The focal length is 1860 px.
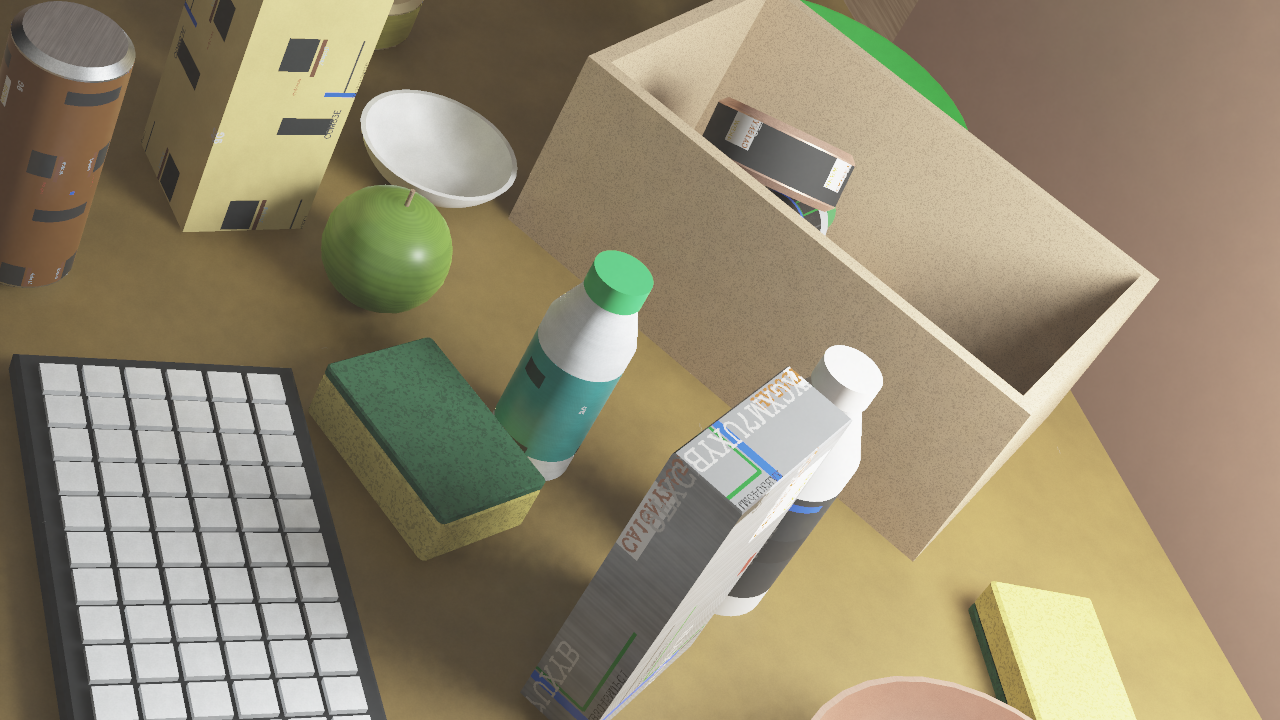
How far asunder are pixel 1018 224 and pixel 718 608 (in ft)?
1.11

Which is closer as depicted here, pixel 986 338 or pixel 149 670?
pixel 149 670

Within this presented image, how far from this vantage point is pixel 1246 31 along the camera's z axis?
123.2 cm

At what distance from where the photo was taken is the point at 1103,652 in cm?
97.6

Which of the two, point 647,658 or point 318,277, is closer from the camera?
point 647,658

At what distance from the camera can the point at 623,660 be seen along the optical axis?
2.579 ft

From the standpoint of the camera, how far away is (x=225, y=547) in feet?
2.61

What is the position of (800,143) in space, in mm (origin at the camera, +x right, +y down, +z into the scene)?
(87, -117, 1007)

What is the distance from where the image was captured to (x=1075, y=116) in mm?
1370

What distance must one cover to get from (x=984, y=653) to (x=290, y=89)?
45.6cm

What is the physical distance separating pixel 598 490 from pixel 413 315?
0.14 meters

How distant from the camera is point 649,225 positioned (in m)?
1.02

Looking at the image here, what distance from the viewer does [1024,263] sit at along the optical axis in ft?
3.66

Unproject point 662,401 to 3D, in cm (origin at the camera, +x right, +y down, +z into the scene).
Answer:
(1.2, 2.3, 101.2)

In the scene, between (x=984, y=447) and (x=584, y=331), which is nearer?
(x=584, y=331)

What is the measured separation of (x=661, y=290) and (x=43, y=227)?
1.105 feet

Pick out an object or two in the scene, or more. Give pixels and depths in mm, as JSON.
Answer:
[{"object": "sponge", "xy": [425, 446], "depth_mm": 865}, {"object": "bowl", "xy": [437, 148], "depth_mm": 1081}]

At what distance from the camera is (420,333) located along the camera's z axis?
97.0 cm
